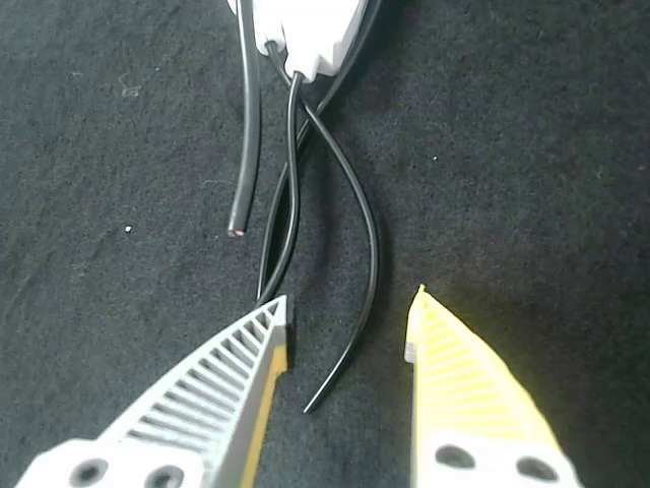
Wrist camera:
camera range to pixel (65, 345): 172 mm
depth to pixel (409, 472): 132 mm
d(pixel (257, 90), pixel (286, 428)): 104 mm
